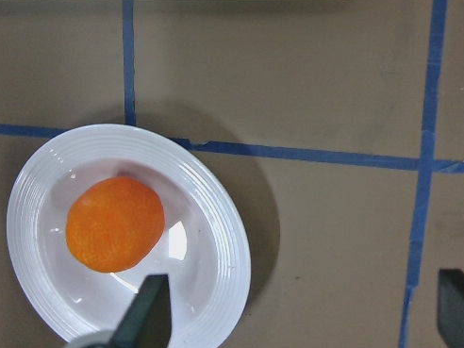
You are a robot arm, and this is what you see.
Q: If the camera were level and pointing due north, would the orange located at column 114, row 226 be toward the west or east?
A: west
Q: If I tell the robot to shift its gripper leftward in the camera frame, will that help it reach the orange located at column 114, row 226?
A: yes
